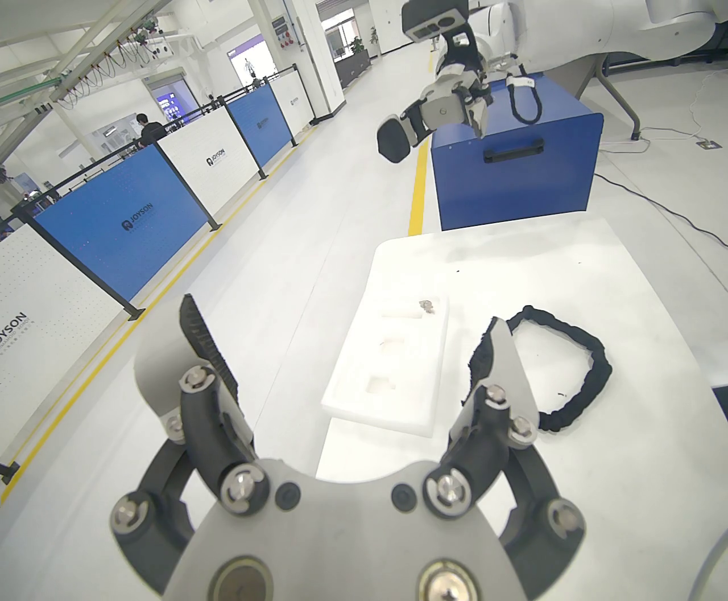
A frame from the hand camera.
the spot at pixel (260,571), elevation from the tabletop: 41.6 centimetres.
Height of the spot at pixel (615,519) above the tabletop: 0.0 centimetres.
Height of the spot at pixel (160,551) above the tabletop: 41.5 centimetres.
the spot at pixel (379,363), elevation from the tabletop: 2.4 centimetres.
